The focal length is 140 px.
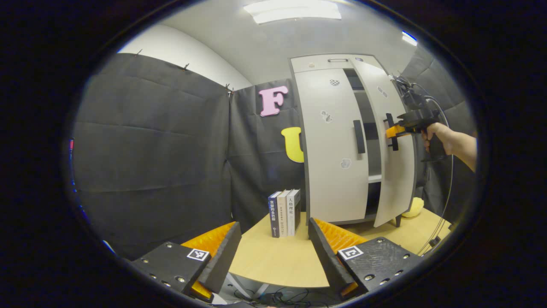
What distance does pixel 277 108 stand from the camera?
3.866 feet

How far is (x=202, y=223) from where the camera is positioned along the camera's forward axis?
0.823 m

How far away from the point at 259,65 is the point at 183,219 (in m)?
2.841

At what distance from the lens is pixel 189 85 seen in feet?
2.630

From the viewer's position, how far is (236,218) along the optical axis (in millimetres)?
1242

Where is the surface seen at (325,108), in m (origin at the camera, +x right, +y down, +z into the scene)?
(0.234, -0.236, 0.531)

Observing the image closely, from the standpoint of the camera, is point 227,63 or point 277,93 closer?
point 277,93

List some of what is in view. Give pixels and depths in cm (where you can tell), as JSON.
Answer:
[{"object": "cable", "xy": [449, 192]}, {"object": "pale double-door shoe cabinet", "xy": [333, 140], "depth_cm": 52.3}, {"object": "wooden table", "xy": [273, 261]}]

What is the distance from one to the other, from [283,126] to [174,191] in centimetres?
101.5

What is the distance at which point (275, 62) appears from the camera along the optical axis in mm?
2007

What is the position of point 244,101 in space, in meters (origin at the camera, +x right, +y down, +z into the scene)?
(-0.275, -0.622, 1.256)

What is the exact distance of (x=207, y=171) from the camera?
97.2 centimetres

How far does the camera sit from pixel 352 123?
49.0 cm

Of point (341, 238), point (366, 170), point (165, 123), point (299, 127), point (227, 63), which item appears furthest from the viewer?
point (227, 63)

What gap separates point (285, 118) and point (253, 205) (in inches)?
37.23

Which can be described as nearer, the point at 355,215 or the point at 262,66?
the point at 355,215

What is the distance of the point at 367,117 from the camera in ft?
2.143

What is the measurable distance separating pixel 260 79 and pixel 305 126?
269.2 cm
